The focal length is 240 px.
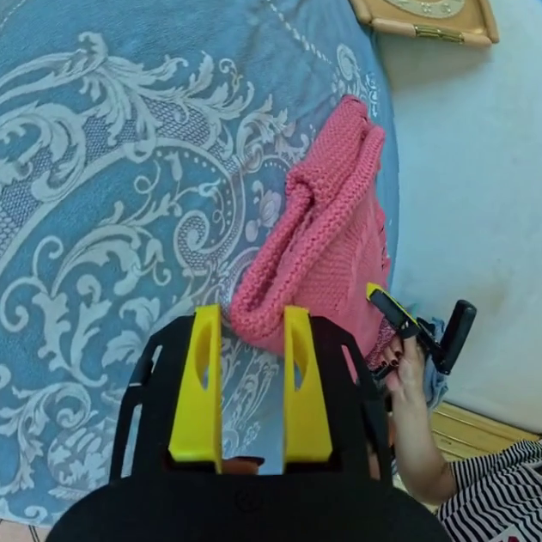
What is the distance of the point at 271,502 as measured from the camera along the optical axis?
38mm

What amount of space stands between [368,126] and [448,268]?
1.03 meters

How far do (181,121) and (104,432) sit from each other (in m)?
0.26

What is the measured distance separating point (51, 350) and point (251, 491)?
0.15 metres

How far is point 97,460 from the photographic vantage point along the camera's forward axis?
0.418 feet

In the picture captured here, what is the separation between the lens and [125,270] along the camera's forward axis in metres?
0.15

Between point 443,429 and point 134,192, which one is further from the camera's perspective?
point 443,429

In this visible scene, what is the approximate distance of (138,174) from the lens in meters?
0.15

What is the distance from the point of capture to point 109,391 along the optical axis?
0.14 metres

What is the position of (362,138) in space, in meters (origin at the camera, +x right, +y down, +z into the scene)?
(0.142, -0.209, 0.340)

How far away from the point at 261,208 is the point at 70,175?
0.19 meters

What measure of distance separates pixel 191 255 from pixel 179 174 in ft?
0.22

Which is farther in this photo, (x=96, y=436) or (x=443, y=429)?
(x=443, y=429)

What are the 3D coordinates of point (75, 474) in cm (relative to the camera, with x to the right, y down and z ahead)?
(-16.4, 16.3, 10.6)

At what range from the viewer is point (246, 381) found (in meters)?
0.30

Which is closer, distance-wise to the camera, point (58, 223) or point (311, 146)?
point (58, 223)

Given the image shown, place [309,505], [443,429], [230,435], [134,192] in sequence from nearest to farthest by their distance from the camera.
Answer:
[309,505] → [134,192] → [230,435] → [443,429]

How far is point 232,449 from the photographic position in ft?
1.00

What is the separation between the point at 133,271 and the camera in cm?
15.7

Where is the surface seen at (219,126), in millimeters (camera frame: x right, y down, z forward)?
(-43, -134, 200)

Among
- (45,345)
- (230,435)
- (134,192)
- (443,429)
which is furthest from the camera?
(443,429)

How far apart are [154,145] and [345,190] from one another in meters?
0.22

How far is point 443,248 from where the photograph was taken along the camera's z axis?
3.289ft
